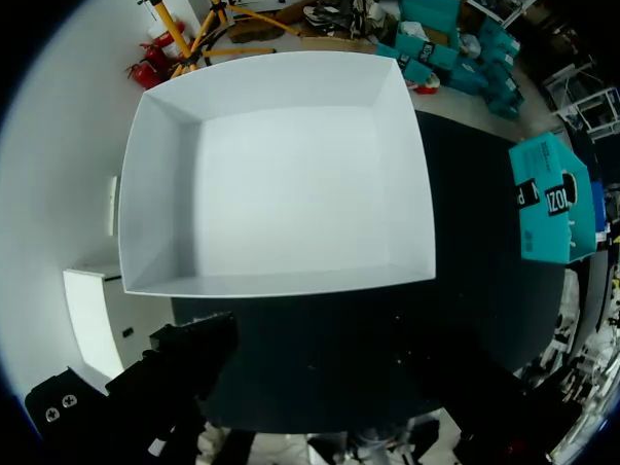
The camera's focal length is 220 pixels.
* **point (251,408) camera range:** 33 cm
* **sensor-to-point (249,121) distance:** 35 cm
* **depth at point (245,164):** 34 cm
